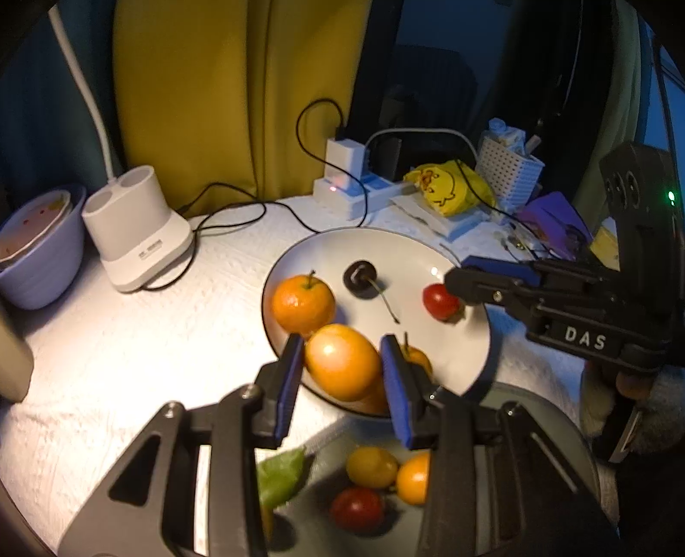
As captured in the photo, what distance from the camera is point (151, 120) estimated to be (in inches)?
6.80

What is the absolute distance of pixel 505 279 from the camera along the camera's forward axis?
0.420ft

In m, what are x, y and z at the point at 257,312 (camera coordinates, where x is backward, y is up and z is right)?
(-0.201, -0.027, -0.068)

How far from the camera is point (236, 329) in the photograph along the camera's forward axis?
0.186 m

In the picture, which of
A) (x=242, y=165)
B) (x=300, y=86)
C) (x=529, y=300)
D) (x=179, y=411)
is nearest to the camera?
(x=179, y=411)

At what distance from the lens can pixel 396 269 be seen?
0.246m

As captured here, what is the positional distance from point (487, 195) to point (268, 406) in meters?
0.371

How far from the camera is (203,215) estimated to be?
0.930 ft

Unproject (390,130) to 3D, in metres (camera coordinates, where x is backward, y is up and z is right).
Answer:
(-0.289, 0.185, 0.060)

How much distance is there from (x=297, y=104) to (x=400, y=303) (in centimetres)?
23.5

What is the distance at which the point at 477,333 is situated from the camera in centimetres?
18.7

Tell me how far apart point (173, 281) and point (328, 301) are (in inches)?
5.85

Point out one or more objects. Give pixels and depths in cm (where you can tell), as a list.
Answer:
- lilac bowl (39, 253)
- dark green tray (541, 412): 15.5 cm
- dark cherry (361, 274): 20.7 cm
- green leaf (280, 475): 11.2 cm
- yellow fruit (371, 467): 10.9 cm
- red cherry tomato (439, 302): 20.1 cm

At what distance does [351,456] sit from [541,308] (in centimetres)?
12.1

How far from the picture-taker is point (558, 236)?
0.314 meters

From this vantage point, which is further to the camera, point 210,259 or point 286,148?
point 286,148

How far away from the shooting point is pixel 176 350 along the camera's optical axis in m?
0.162

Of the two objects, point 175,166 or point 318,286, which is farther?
point 175,166
